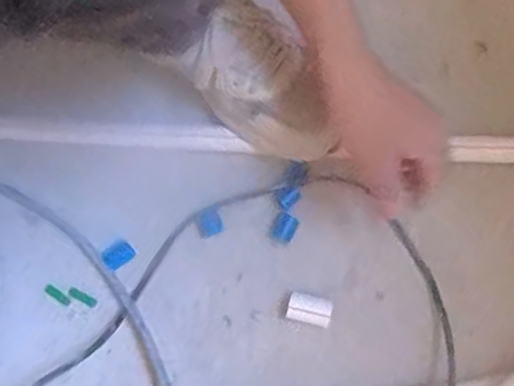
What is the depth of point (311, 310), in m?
0.583
